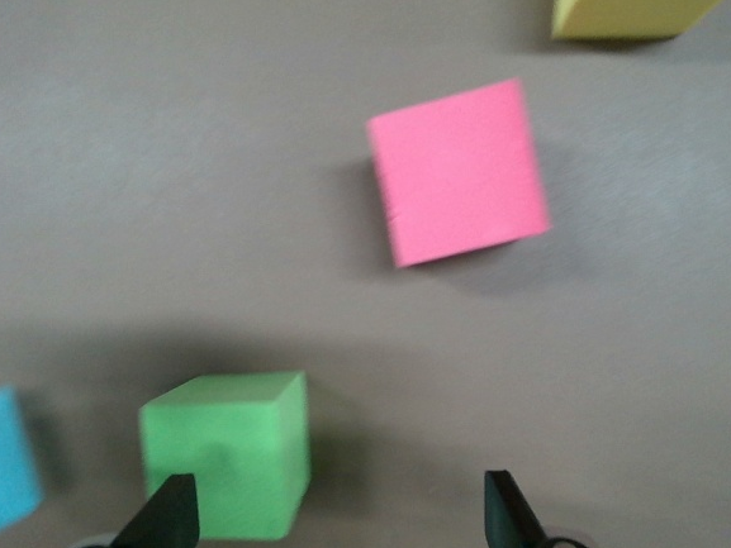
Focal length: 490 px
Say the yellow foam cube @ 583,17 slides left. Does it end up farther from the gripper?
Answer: no
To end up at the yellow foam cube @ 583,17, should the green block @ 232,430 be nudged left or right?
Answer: right
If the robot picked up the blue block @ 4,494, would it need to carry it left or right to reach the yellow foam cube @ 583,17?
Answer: right
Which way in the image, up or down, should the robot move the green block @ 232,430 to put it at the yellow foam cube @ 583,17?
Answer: up
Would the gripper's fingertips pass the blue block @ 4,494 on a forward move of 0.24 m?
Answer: yes
